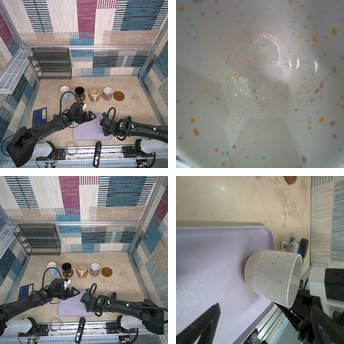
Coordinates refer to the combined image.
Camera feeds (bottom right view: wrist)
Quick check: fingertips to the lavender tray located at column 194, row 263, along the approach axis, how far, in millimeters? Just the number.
56
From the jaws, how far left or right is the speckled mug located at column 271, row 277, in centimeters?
right: 1.1
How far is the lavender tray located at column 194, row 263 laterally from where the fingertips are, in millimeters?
left: 99
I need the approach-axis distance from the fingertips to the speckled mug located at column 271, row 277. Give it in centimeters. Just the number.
6.2
